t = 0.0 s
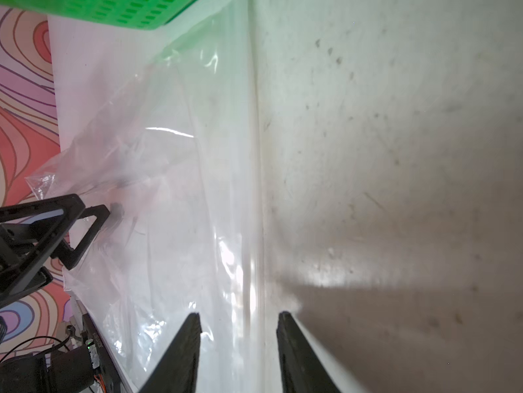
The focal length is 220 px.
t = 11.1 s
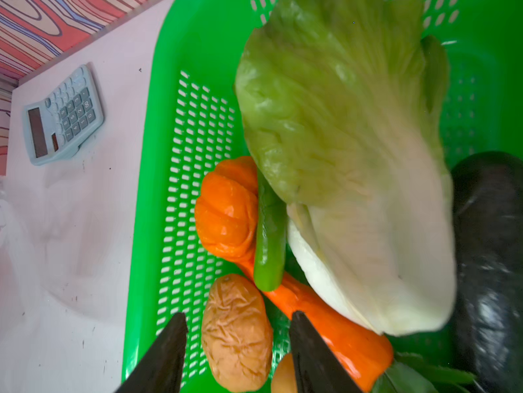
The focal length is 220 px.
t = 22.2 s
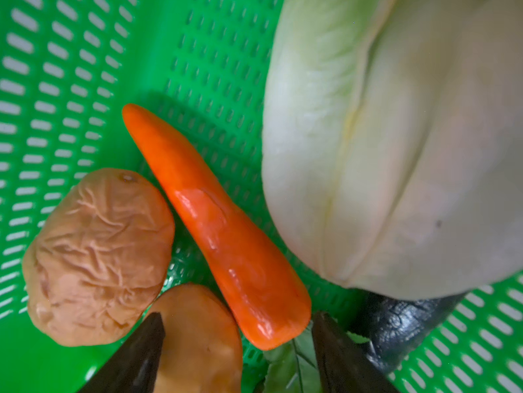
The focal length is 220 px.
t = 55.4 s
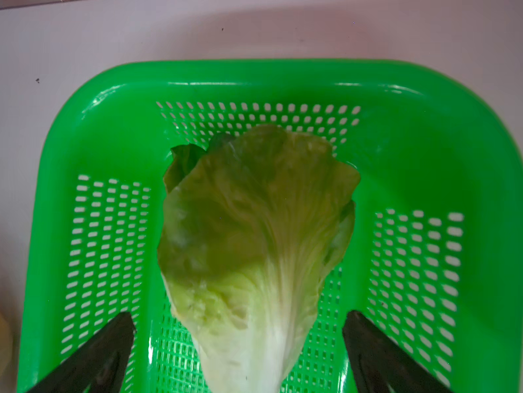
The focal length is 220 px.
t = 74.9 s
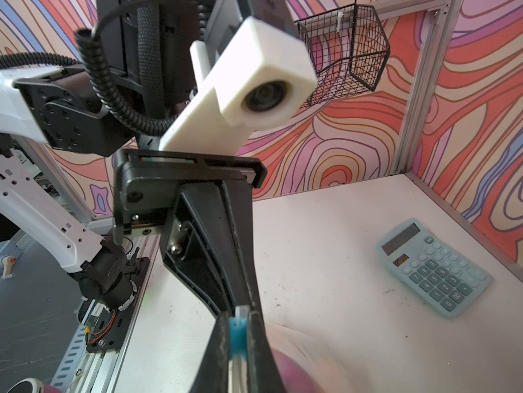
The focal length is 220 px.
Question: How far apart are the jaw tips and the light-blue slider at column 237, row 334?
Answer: 8 millimetres

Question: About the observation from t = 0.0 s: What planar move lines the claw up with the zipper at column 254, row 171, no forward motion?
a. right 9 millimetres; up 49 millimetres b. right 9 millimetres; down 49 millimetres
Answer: a

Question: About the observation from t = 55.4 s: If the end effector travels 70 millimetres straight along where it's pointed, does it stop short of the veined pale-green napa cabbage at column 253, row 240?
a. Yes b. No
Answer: b

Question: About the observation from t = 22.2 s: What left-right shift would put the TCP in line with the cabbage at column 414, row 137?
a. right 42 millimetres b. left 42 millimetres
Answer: a

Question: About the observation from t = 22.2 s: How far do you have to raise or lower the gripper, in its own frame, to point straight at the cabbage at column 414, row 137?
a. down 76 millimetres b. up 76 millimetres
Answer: b

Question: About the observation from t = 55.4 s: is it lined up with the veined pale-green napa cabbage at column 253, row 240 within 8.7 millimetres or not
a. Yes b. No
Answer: b

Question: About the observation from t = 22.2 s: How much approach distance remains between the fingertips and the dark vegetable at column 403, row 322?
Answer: 13 millimetres

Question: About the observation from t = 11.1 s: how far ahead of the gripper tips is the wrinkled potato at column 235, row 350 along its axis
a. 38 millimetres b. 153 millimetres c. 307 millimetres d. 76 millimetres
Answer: a

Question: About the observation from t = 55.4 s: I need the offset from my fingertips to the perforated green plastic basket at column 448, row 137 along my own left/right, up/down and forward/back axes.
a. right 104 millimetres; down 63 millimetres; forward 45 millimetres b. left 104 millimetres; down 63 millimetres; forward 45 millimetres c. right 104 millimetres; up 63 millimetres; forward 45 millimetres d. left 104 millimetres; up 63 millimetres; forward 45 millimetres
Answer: c

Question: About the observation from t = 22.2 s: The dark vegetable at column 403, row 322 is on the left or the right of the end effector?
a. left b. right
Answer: b

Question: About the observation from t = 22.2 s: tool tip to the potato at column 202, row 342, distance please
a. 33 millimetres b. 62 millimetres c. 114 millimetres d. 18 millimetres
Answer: d

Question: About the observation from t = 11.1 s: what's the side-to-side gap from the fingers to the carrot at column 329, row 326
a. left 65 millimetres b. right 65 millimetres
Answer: b

